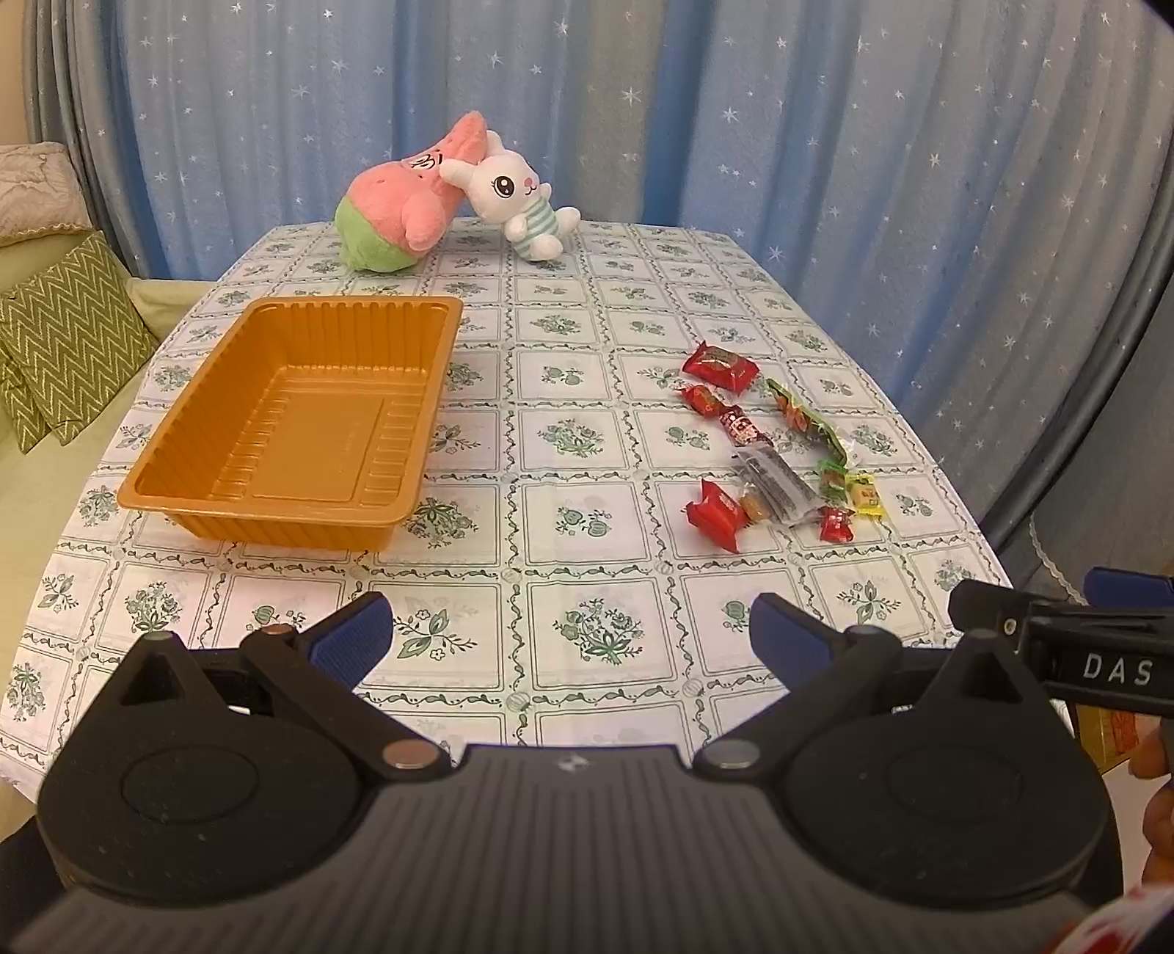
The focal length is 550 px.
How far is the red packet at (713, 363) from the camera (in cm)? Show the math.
Real size ≈ 6.4 cm
Endpoints: (692, 355), (751, 380)
Size in the image = √((751 − 692)² + (380 − 355)²) = 64 px
Depth = focal length × real size / size in the image = 550 × 6.4 / 64 = 55.0 cm
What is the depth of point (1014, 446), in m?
1.023
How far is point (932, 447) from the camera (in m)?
1.204
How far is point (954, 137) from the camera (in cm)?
65.5
